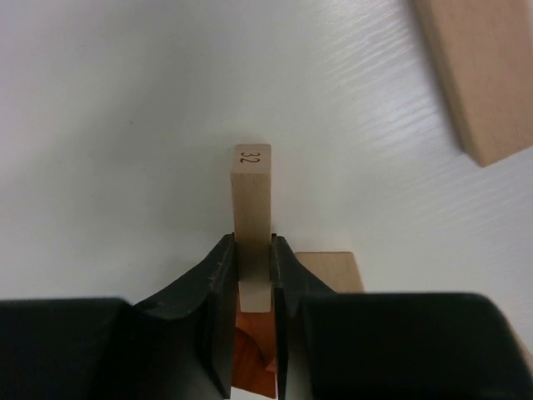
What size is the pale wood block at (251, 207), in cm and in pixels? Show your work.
Real span ≈ 7.5 cm
Endpoints: (251, 145), (251, 312)
Apparent span = 312 - 145 = 167 px
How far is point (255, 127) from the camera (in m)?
0.131
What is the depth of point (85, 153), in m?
0.137
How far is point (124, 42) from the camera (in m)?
0.114
